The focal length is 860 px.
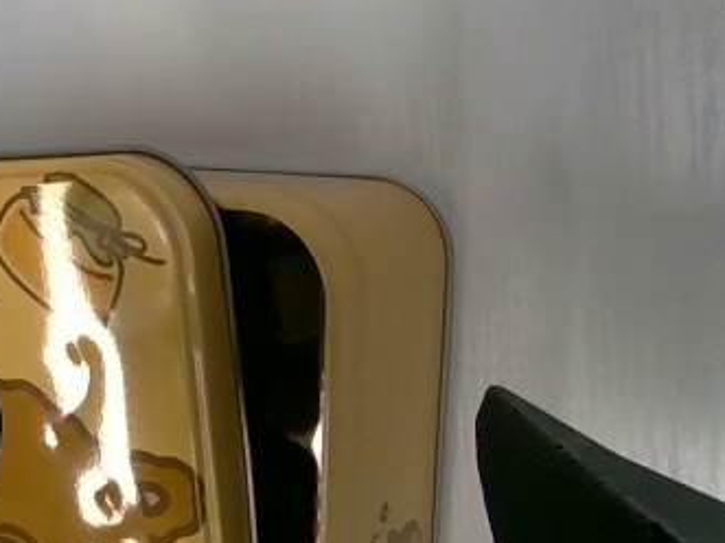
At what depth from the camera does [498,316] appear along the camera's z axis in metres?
0.204

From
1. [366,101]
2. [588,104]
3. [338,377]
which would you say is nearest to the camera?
[338,377]

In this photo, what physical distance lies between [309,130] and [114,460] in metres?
0.100

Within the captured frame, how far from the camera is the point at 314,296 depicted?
15.8 cm

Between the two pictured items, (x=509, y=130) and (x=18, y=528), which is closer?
(x=18, y=528)

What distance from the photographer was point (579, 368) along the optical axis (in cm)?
19.8

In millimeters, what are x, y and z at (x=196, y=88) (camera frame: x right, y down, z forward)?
(-46, -50, 233)

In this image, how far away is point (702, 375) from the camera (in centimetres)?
18.7

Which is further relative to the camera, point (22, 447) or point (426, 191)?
point (426, 191)

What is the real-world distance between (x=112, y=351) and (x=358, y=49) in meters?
0.098

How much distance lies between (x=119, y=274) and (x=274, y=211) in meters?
0.031

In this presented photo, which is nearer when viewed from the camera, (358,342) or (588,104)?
(358,342)

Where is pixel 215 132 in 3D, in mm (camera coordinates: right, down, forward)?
(-40, -38, 232)

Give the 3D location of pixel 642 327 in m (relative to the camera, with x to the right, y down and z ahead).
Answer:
(0.059, 0.012, 0.190)

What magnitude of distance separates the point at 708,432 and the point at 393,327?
7.0 centimetres

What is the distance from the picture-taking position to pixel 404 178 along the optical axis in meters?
0.210

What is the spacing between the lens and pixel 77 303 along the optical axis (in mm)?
155

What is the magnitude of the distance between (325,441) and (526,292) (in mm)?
65

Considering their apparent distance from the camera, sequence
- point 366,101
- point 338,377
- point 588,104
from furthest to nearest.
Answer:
point 366,101, point 588,104, point 338,377

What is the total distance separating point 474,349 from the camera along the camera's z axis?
20.8 cm

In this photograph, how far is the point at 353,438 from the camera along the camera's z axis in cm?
16.8

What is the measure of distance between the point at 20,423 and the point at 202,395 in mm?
43

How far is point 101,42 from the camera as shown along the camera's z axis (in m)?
0.245
